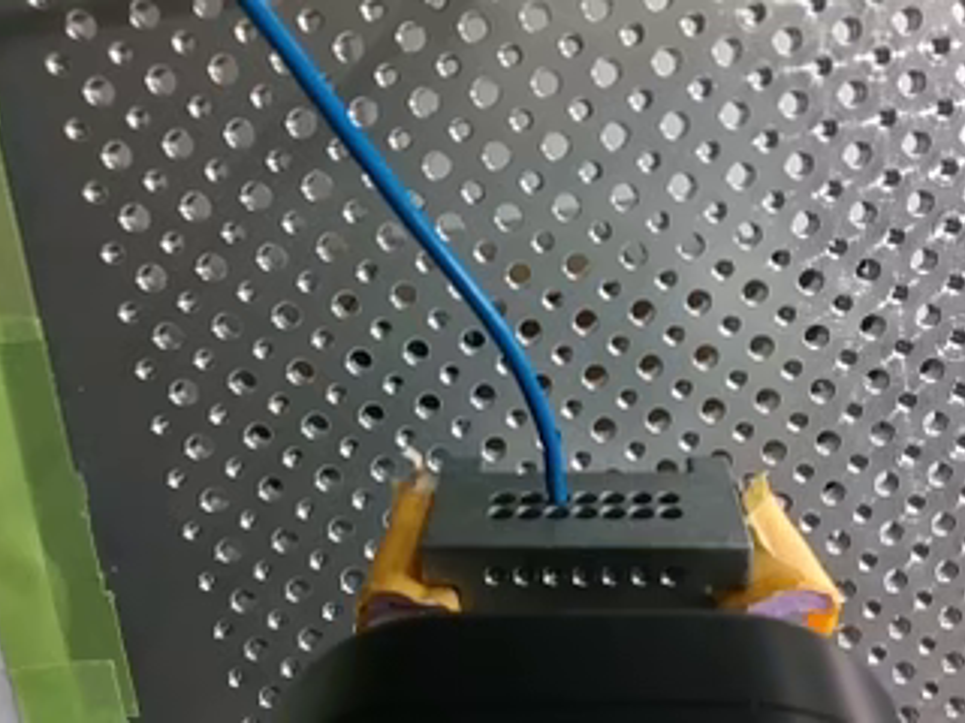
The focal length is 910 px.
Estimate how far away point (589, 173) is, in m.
0.308
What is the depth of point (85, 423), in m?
0.314
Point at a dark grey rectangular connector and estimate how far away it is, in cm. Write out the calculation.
Location: (643, 546)
Edges: (423, 537), (746, 533)
Apparent size = sqrt((746 - 423)**2 + (537 - 533)**2) = 323 px
Physical size ~ 4.1 cm
Distance = focal length * physical size / apparent size = 910 * 4.1 / 323 = 11.6 cm
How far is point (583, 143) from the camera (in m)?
0.302
